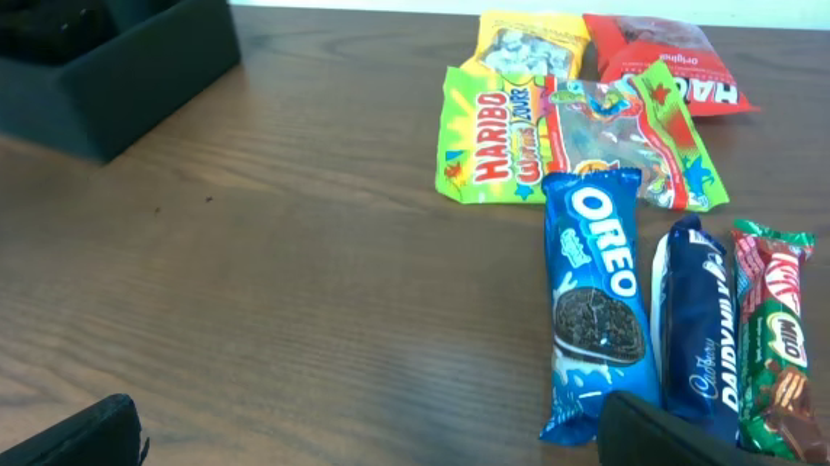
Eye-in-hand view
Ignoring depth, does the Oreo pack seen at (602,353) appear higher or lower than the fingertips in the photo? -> higher
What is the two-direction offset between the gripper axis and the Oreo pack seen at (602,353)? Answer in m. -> 0.101 m right, 0.047 m down
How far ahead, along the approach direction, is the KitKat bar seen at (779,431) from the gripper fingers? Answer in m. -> 0.080 m
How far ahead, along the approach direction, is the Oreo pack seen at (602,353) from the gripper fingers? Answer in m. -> 0.091 m
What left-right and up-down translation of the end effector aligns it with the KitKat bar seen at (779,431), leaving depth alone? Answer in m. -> 0.178 m right, 0.079 m down
